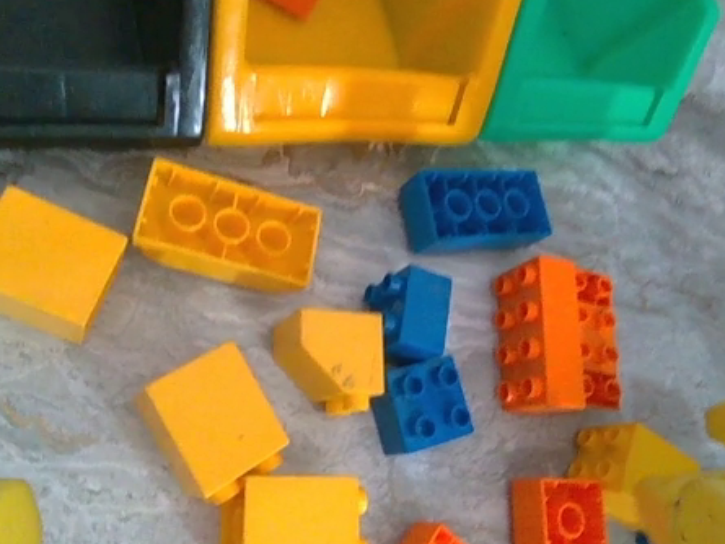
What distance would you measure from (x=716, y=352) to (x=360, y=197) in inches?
8.65

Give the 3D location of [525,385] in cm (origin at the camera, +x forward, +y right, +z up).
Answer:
(26.5, 6.7, -4.7)

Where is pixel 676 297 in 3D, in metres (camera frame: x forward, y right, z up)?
(0.351, 0.171, -0.014)

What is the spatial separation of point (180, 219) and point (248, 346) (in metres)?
0.054

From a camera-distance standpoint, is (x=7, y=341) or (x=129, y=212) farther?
(x=129, y=212)

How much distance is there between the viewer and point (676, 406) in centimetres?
32.6

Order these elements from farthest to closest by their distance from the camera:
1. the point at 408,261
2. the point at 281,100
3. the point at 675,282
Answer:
the point at 675,282 > the point at 408,261 > the point at 281,100

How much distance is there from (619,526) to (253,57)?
26.4 centimetres

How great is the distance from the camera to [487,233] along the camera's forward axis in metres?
0.284

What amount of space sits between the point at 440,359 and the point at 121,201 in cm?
13.5

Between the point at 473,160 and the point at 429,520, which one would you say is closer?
the point at 429,520

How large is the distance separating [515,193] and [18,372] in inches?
8.36

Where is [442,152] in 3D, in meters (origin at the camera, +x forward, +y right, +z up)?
(0.309, 0.038, 0.058)

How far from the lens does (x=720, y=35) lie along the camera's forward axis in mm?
452

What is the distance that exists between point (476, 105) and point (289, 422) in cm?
15.0

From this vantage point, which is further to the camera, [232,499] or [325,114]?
[325,114]

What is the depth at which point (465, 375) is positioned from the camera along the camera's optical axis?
0.278m

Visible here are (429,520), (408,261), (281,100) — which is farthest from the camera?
(408,261)

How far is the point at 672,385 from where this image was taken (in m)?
0.330

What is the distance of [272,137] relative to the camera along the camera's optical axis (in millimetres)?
235

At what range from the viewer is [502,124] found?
280 millimetres

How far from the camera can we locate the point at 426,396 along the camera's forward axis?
244 mm

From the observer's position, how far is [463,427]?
0.243 metres
